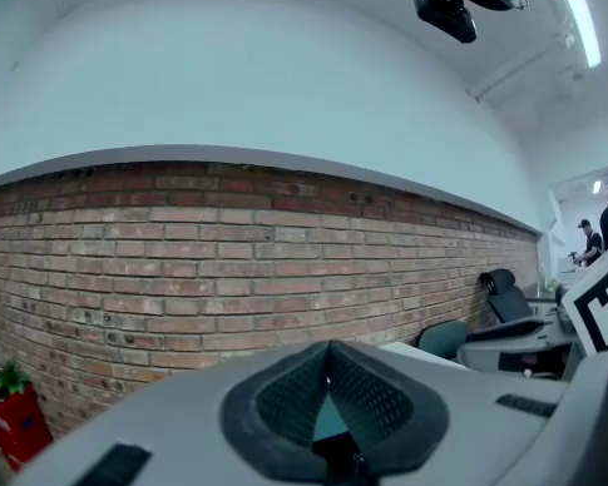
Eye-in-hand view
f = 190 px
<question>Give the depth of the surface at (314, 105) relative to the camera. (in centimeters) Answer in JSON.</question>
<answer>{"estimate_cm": 60.0}</answer>
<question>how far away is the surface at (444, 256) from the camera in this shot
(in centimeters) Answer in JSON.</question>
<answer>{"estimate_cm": 83.8}</answer>
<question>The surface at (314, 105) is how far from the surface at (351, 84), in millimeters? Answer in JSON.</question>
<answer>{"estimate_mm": 276}</answer>
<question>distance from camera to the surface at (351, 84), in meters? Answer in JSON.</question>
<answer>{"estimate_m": 0.679}</answer>
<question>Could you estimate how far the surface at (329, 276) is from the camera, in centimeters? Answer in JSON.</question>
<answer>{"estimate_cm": 65.9}</answer>
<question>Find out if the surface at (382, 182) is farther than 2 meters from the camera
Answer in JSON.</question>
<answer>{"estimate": false}</answer>
